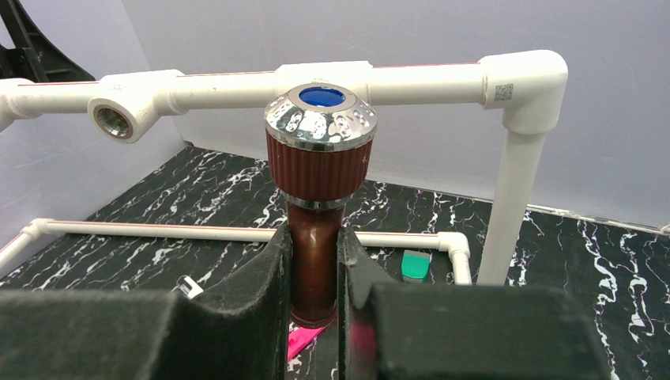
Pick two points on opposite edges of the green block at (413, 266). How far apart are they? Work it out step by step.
True span ≈ 4.4 cm
Endpoints: (401, 266), (429, 266)
Span in pixels = 429 − 401 = 28 px
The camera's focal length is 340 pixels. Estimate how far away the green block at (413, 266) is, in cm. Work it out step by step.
Depth = focal length × true span ÷ span in pixels = 340 × 4.4 ÷ 28 = 53.4 cm
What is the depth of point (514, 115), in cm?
22.3
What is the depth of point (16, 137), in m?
0.680
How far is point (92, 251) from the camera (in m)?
0.680
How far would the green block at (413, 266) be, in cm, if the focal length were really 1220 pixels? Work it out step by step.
Depth = focal length × true span ÷ span in pixels = 1220 × 4.4 ÷ 28 = 191.7 cm
